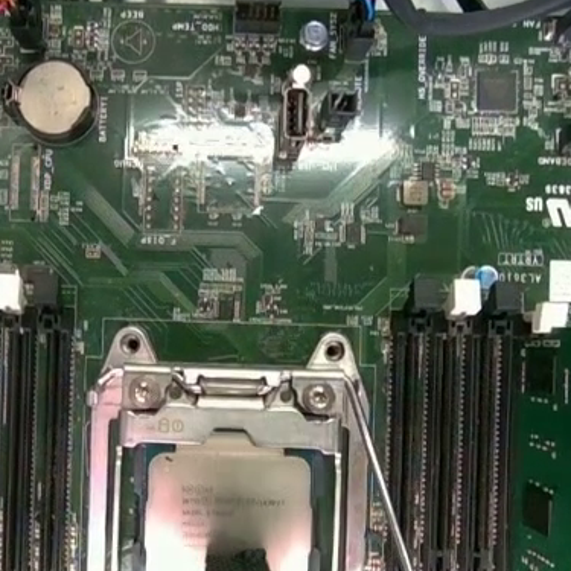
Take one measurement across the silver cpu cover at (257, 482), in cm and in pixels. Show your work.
Physical size ≈ 7.5 cm
Edge pixels: (89, 479), (366, 484)
Size in the image = √((366 − 89)² + (484 − 479)²) = 277 px
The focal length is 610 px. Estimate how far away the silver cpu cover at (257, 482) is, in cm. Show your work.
Distance from the camera = focal length × physical size ÷ size in the image = 610 × 7.5 ÷ 277 = 16.5 cm
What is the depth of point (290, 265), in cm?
16.7
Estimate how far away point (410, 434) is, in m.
0.163
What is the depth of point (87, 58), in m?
0.169
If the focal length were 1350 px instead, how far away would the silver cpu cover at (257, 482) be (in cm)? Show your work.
Distance from the camera = focal length × physical size ÷ size in the image = 1350 × 7.5 ÷ 277 = 36.6 cm
